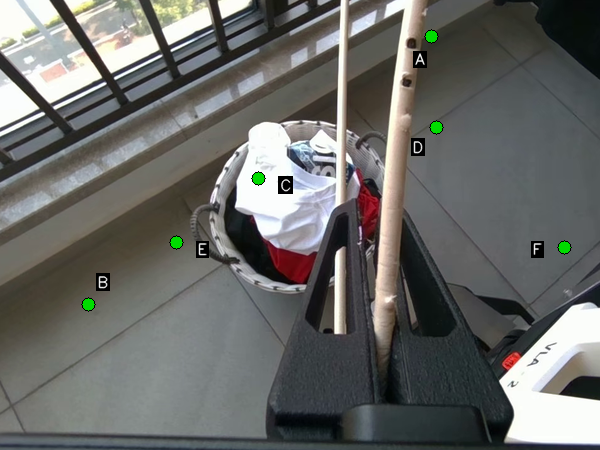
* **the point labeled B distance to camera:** 109 cm.
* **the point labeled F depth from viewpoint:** 115 cm.
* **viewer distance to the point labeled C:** 77 cm.
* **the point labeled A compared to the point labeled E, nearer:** The point labeled E.
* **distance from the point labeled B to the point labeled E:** 26 cm.
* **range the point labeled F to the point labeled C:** 94 cm.
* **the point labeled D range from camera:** 126 cm.
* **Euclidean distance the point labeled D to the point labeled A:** 32 cm.
